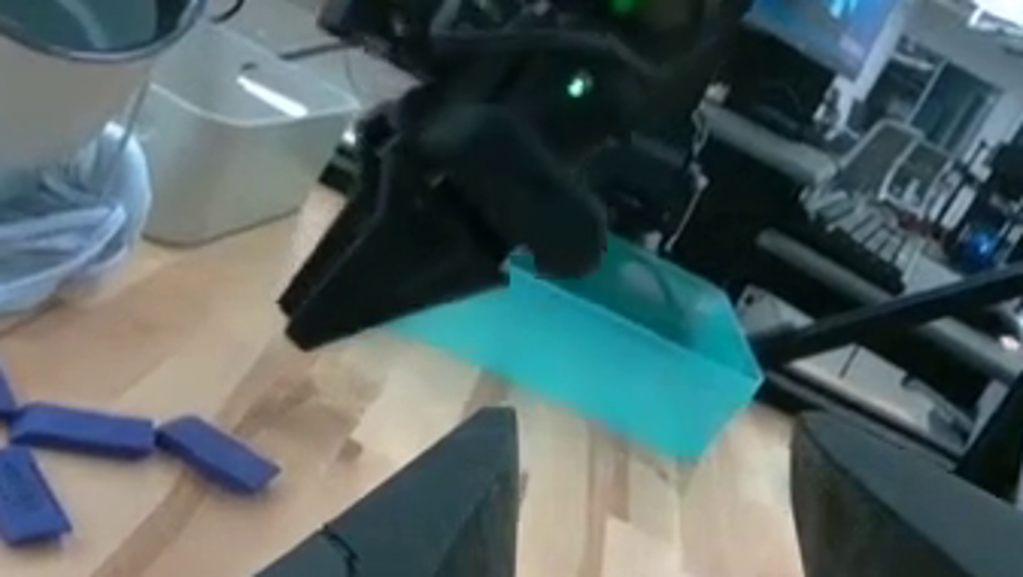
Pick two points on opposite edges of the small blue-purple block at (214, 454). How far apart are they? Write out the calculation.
Real size: about 4.2 cm
Edges: (168, 426), (264, 484)
Size in the image = sqrt((264 - 168)^2 + (484 - 426)^2) = 112 px
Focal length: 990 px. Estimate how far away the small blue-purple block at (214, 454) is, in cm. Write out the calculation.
Distance = focal length * real size / size in the image = 990 * 4.2 / 112 = 37.1 cm
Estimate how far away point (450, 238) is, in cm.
32.5
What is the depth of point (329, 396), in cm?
44.5
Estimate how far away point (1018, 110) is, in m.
3.393
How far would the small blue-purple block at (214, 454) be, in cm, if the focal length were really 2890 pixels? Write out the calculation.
Distance = focal length * real size / size in the image = 2890 * 4.2 / 112 = 108.4 cm
